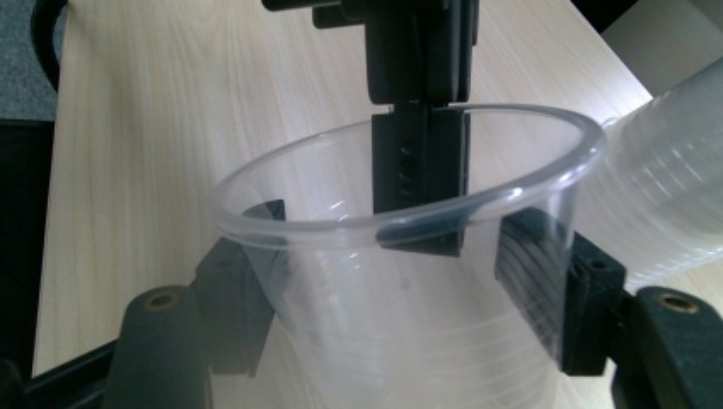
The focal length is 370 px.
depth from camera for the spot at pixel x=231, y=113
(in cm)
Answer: About 21.2 centimeters.
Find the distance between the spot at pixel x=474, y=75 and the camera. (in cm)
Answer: Roughly 33.3 centimeters.
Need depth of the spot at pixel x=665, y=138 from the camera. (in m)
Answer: About 0.135 meters.
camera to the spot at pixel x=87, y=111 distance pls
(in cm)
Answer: Maybe 18.1 centimeters.
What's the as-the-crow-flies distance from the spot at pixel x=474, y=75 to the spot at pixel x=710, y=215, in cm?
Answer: Approximately 23.6 centimeters.
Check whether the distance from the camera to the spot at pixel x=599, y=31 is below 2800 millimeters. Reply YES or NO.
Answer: YES
